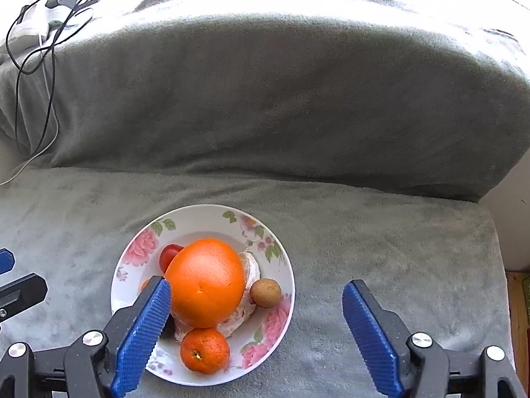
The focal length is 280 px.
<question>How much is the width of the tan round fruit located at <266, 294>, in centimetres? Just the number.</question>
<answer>2.7</answer>
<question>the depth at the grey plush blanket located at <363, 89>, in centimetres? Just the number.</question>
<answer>22.8</answer>
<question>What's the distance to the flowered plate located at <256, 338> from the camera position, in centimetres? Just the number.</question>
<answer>22.9</answer>
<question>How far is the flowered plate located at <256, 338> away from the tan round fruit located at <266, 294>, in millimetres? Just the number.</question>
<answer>44</answer>
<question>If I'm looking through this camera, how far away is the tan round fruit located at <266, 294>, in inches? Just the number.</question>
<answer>8.9</answer>
